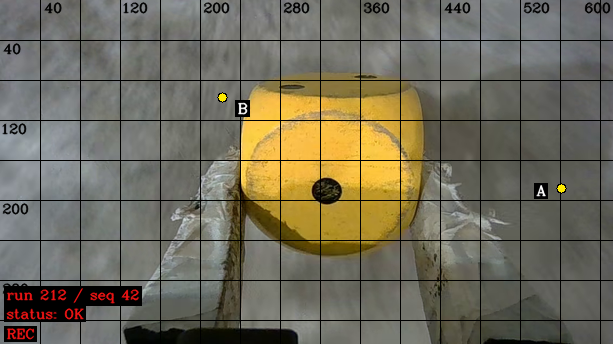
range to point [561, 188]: 16.6 cm
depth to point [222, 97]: 17.1 cm
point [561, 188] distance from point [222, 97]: 16.7 cm
